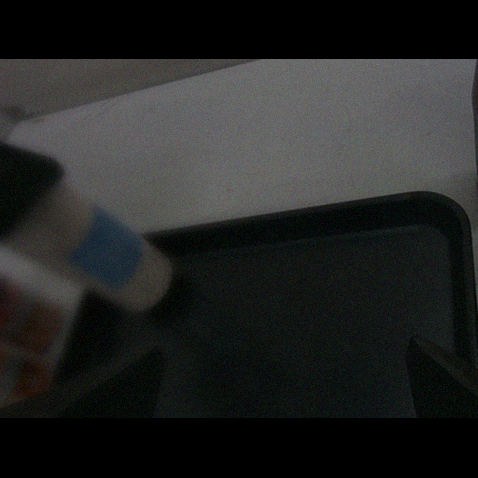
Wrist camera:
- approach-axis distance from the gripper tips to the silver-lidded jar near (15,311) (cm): 16
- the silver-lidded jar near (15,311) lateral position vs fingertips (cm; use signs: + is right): -25
